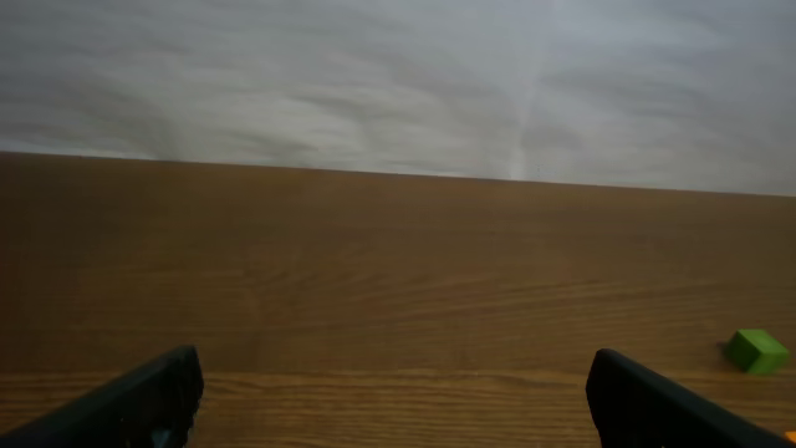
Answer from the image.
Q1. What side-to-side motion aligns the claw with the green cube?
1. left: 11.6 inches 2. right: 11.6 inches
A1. 2

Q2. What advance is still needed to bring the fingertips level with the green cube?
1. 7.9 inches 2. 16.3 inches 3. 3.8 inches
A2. 1

